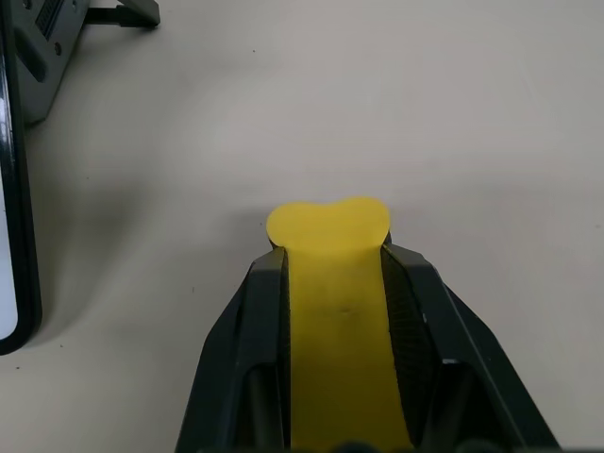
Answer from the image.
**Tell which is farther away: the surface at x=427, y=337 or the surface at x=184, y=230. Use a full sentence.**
Out of the surface at x=427, y=337 and the surface at x=184, y=230, the one further from the camera is the surface at x=184, y=230.

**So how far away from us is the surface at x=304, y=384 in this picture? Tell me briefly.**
The depth of the surface at x=304, y=384 is 85 millimeters.

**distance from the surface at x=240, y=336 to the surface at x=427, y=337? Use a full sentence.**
The surface at x=240, y=336 and the surface at x=427, y=337 are 32 millimeters apart.

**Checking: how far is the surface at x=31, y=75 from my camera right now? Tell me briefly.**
The depth of the surface at x=31, y=75 is 149 millimeters.

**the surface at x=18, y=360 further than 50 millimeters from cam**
Yes.

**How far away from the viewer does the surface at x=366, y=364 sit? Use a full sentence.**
Looking through the camera, the surface at x=366, y=364 is about 86 millimeters away.

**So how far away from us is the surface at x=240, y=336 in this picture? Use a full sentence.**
Looking through the camera, the surface at x=240, y=336 is about 64 millimeters away.

